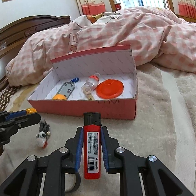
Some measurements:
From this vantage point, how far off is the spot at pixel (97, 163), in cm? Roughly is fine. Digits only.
10
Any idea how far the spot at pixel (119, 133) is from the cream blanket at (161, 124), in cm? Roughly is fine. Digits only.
8
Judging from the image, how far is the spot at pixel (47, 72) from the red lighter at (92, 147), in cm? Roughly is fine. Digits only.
42
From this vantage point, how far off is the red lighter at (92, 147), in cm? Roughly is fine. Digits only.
10
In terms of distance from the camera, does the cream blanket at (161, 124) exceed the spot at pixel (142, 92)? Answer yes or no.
no
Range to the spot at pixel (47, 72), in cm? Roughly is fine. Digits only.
42
